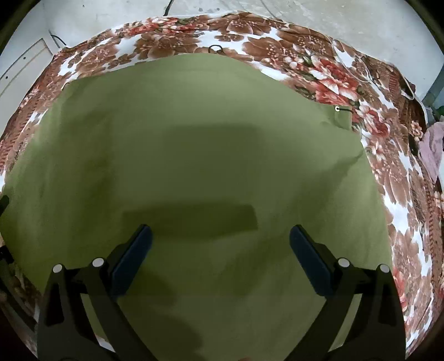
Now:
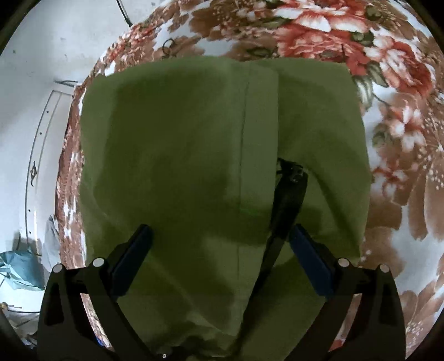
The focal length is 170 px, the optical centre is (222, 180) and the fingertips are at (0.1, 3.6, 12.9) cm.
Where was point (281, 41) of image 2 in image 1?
[317, 90]
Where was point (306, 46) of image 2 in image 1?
[330, 99]
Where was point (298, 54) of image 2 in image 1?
[327, 102]
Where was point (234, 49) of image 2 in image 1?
[286, 81]
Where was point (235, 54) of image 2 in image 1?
[287, 84]
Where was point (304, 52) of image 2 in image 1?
[330, 101]
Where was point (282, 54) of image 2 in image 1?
[317, 98]
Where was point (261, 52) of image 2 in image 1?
[305, 91]
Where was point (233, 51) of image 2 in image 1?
[286, 82]
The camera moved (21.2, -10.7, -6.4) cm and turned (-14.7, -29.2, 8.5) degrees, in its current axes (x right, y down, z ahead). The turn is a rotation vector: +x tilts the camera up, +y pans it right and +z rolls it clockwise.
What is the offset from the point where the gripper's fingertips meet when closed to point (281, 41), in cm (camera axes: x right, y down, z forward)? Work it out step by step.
In image 1: (317, 90)
Lens distortion: too large to triangulate
Depth by eye ≈ 17.7 cm
Right of the camera ≈ 8.7 cm
Down from the camera ≈ -20.5 cm
From the fingertips = (right, down, depth) - fingertips = (8.7, -20.5, 17.7) - (0.1, 3.6, 12.9) = (8.6, -24.1, 4.8) cm
If I closed now, would that point be between the fingertips? no
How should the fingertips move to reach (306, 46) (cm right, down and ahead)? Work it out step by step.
In image 1: (330, 99)
Lens distortion: too large to triangulate
Depth by eye ≈ 15.8 cm
Right of the camera ≈ 11.7 cm
Down from the camera ≈ -18.4 cm
From the fingertips = (right, down, depth) - fingertips = (11.7, -18.4, 15.8) - (0.1, 3.6, 12.9) = (11.6, -22.0, 2.9) cm
If I closed now, would that point be between the fingertips? no
